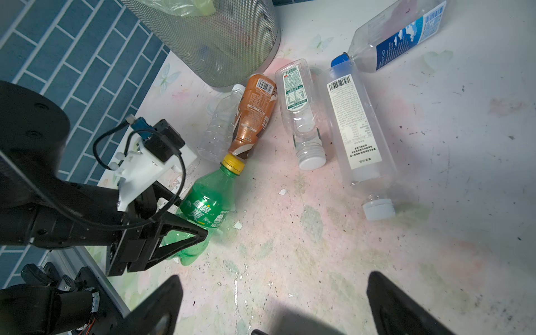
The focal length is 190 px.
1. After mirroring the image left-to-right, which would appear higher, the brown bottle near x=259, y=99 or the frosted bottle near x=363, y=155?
the brown bottle
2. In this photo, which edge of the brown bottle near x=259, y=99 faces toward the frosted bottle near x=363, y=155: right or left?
right
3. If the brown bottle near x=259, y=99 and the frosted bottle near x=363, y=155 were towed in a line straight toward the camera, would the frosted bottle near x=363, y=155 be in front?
yes
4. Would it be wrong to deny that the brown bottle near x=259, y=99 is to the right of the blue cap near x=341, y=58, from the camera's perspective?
no
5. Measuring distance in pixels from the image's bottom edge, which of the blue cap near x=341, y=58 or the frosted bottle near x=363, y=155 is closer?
the frosted bottle
